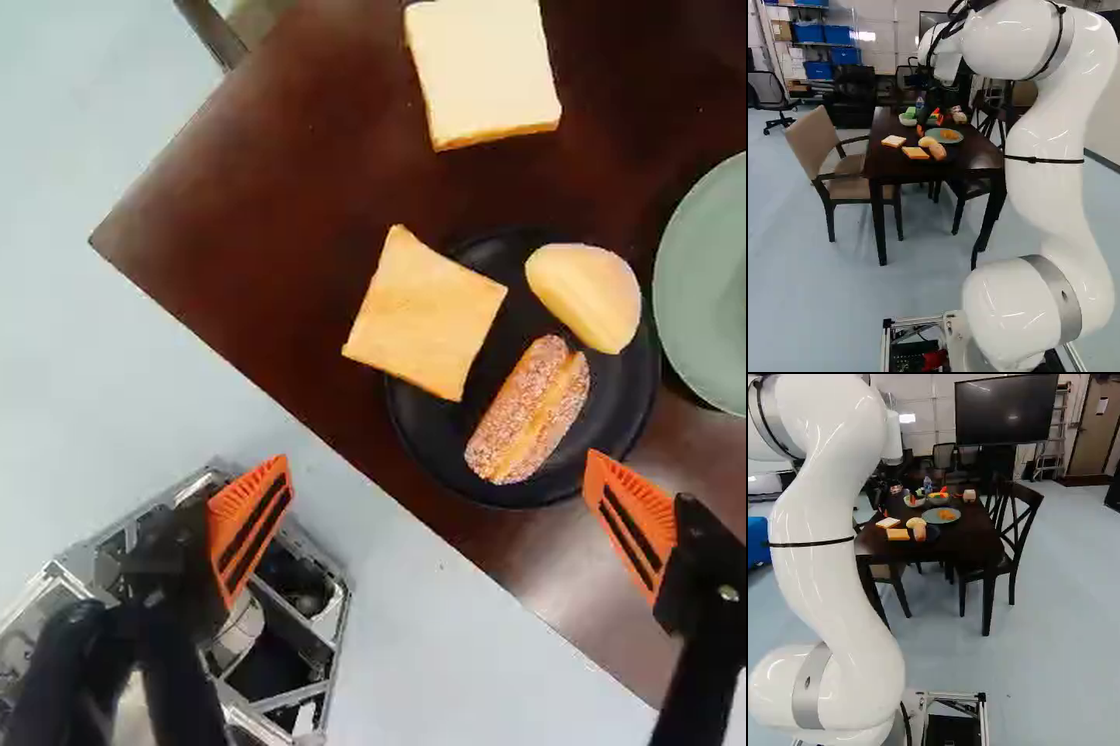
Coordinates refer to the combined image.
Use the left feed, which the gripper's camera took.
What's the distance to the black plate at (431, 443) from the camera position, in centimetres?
33.5 centimetres.
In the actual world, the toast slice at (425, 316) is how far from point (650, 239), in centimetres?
22.5 centimetres.
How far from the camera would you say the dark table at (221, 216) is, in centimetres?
35.1 centimetres.
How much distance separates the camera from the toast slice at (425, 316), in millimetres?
305 millimetres.
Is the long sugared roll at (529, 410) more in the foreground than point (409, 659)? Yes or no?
Yes.
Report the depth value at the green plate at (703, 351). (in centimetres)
30.0 centimetres.
